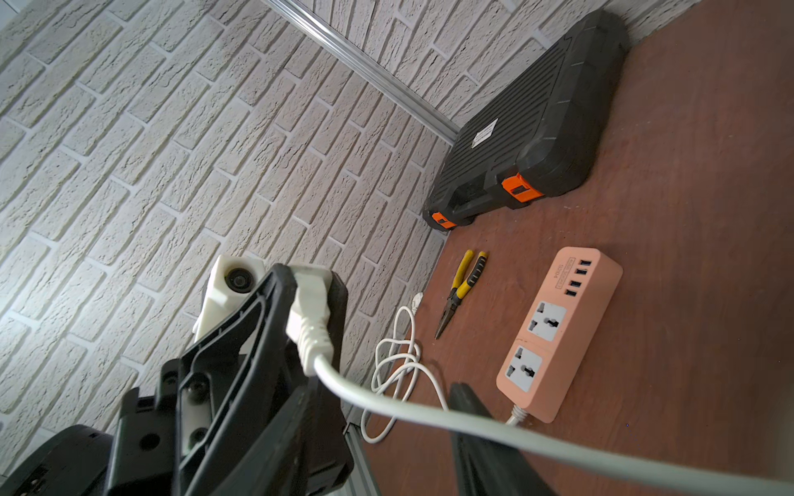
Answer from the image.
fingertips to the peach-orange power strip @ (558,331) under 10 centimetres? No.
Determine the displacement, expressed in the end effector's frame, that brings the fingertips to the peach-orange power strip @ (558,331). Right 16.1 centimetres, down 9.6 centimetres, forward 13.8 centimetres.
